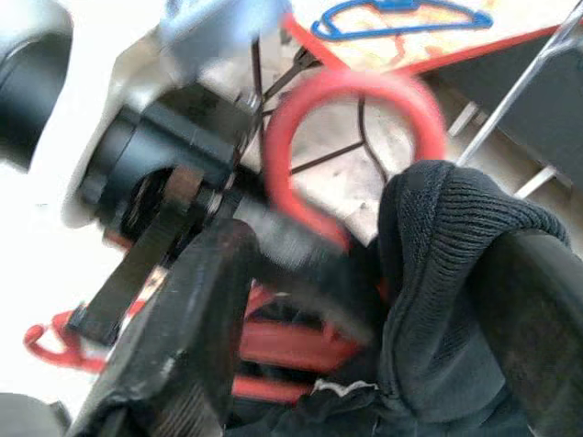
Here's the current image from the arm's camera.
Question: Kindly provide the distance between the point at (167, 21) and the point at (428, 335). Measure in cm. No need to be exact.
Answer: 9 cm

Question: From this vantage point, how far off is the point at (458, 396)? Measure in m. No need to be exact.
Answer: 0.10 m

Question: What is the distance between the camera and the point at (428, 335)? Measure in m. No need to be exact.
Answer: 0.09 m

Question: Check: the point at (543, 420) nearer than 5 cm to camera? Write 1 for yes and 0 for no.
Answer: 0

